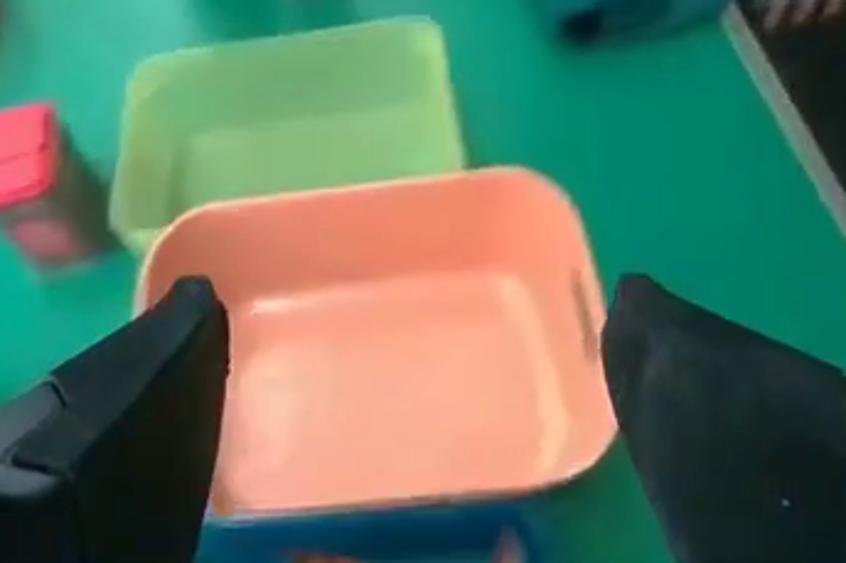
approach-axis distance from the gripper tips to the orange tray located at <411, 286> = 30.6 cm
